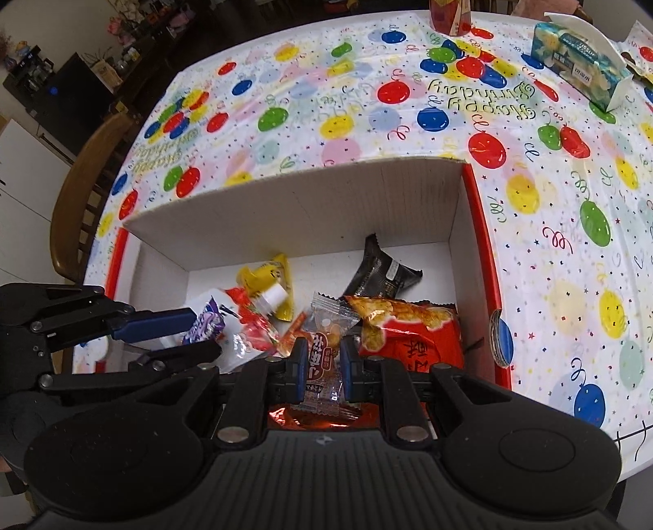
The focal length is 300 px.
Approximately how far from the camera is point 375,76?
36.4 centimetres

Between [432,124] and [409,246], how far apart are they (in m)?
0.16

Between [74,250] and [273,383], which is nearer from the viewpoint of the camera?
[273,383]

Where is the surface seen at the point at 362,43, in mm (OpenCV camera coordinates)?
(66, -384, 407)

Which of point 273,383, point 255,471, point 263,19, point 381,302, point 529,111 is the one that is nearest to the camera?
point 255,471

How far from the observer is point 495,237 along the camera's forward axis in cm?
24.8

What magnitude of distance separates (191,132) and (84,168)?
1.173 ft

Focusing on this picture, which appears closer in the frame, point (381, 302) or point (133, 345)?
point (381, 302)

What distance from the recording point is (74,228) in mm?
490

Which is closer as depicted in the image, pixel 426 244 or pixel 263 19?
pixel 426 244

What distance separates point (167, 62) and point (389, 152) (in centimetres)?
328.3

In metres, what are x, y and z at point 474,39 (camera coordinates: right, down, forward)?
(0.258, -0.396, 0.357)

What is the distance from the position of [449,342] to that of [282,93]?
0.41 metres

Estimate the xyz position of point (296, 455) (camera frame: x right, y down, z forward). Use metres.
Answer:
(-0.005, 0.035, 0.050)

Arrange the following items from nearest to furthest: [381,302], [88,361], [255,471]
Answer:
1. [255,471]
2. [381,302]
3. [88,361]

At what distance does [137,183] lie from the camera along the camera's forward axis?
41.5 centimetres

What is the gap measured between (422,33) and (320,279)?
45.9cm

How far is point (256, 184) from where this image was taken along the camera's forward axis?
0.20 meters

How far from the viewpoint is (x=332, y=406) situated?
5.56 inches

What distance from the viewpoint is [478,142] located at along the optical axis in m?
0.29

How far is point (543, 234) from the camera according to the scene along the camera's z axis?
0.23 meters

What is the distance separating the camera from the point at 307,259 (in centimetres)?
28.7

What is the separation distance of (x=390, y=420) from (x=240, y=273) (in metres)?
0.21
